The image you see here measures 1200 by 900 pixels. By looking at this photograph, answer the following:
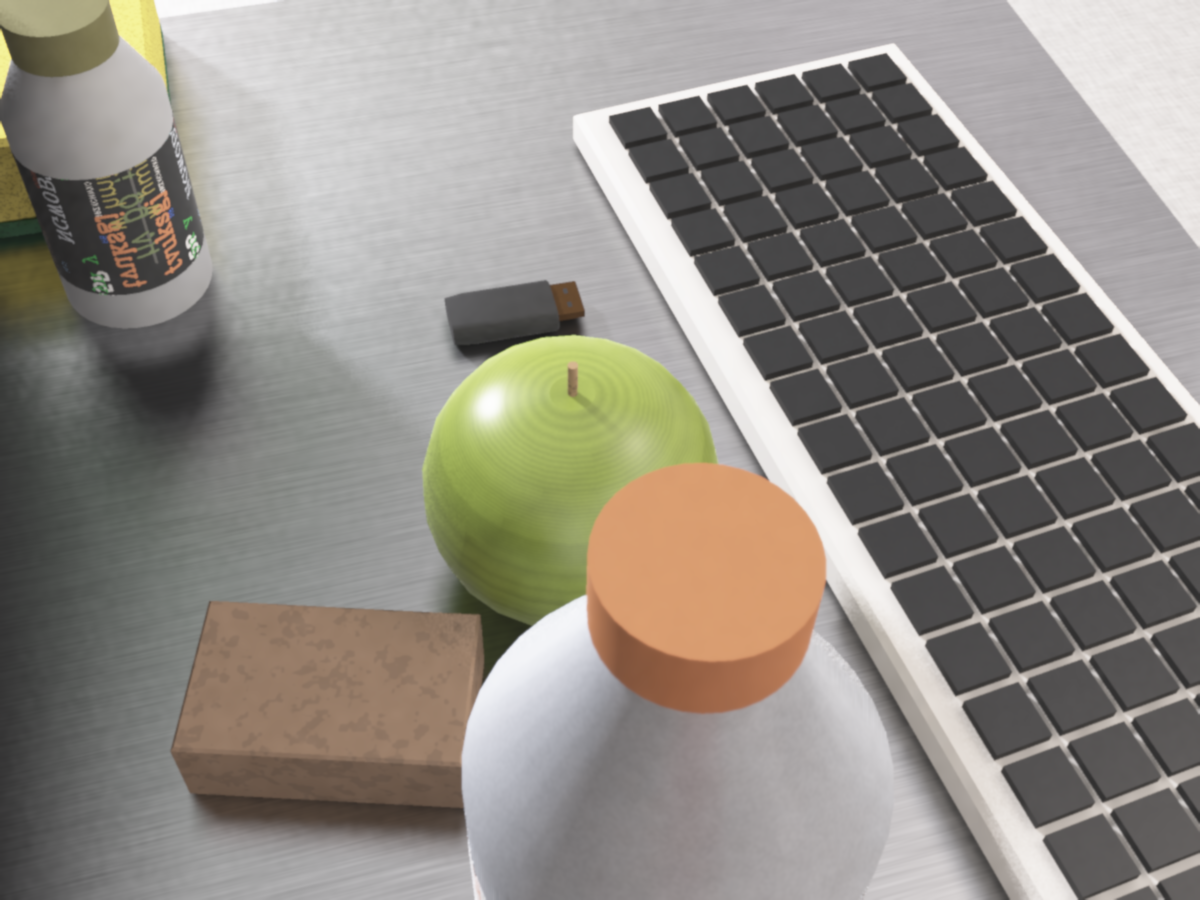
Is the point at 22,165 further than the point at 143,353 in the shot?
No

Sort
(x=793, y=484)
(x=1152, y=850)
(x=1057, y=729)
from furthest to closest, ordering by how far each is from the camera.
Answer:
(x=793, y=484), (x=1057, y=729), (x=1152, y=850)

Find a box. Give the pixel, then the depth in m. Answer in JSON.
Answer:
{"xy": [330, 704], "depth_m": 0.344}

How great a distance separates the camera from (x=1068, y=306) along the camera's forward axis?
0.45 metres

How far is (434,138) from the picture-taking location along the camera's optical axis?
1.692ft

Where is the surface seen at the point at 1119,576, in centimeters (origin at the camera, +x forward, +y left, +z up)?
(38.2, -14.0, -3.4)

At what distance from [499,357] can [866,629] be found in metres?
0.12

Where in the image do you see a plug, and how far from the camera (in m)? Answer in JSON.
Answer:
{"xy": [511, 311], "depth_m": 0.450}

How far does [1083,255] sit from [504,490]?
0.821 ft

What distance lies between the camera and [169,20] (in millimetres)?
557

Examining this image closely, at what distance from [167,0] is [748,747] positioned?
6.230ft

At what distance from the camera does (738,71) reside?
1.786ft

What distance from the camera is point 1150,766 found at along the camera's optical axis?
0.35 metres

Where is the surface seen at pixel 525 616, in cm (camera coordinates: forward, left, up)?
(35.7, 1.9, -4.2)

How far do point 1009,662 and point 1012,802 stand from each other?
3.9 cm

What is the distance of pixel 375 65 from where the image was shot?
542mm

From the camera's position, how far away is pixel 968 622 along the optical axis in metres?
0.38

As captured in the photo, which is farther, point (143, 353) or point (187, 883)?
point (143, 353)

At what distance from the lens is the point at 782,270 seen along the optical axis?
17.81 inches
